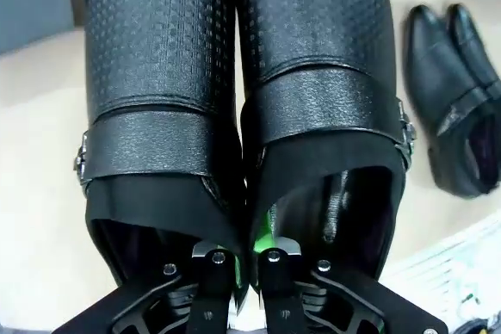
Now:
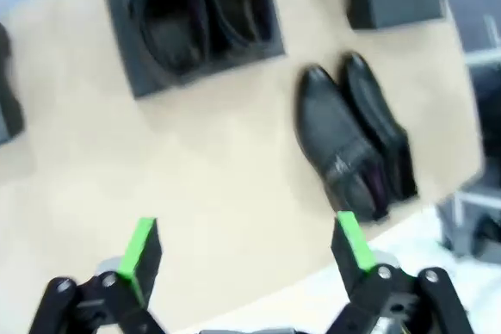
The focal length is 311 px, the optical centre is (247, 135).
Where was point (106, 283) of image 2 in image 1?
on the gripper
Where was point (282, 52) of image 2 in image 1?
out of view
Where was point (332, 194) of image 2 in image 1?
[439, 155]
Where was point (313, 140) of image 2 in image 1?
[424, 89]
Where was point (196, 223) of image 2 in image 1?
hidden
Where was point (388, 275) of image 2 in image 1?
on the gripper
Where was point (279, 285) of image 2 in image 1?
hidden
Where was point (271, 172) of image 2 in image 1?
hidden
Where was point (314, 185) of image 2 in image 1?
[417, 146]
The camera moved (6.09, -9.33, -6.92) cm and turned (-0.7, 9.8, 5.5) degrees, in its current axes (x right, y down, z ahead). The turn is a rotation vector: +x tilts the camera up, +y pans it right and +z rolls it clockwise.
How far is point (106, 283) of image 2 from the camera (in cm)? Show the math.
Match in image 1: it moves with the camera, so can't triangulate
Depth ≈ 10.1 cm
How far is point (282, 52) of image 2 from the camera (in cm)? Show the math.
Match in image 1: out of view, so can't triangulate
Depth ≈ 42.4 cm
